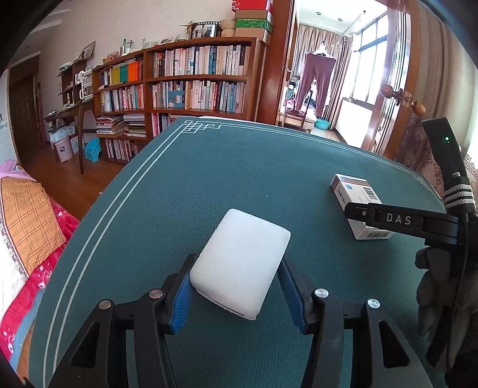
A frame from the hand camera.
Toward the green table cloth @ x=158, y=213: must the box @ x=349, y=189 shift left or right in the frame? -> left
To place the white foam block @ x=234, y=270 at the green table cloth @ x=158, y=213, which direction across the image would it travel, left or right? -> left
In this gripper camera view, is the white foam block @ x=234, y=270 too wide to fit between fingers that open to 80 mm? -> nope
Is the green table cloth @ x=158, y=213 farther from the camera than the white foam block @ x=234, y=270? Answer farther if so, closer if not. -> farther
